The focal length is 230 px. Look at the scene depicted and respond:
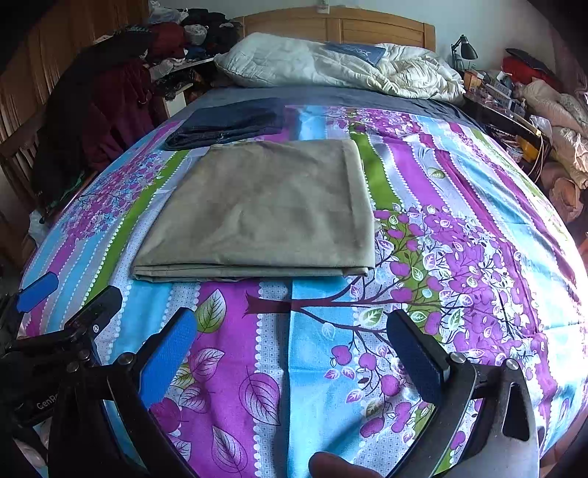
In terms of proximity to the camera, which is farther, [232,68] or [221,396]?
[232,68]

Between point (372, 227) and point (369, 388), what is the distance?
0.606 ft

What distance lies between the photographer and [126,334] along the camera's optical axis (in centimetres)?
22.5

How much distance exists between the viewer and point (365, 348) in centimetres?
20.9

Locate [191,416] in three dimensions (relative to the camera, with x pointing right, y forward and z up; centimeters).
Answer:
(-10.3, 16.5, -17.4)

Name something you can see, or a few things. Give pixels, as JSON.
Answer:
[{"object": "headboard", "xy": [338, 26]}]

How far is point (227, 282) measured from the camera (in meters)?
0.27

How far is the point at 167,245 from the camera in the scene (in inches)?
10.99

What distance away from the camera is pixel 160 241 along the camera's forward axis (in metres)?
0.29

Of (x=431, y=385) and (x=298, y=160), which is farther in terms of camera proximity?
(x=298, y=160)

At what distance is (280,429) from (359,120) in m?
0.77

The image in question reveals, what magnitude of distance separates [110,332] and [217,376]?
0.18m

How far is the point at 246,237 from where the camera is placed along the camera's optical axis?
10.64 inches

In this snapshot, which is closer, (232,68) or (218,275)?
(218,275)

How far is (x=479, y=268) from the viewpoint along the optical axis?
250 millimetres

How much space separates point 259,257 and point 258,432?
185mm

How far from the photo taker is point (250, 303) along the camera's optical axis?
0.823 feet

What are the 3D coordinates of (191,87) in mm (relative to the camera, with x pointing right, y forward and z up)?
(-652, 1100, 1016)
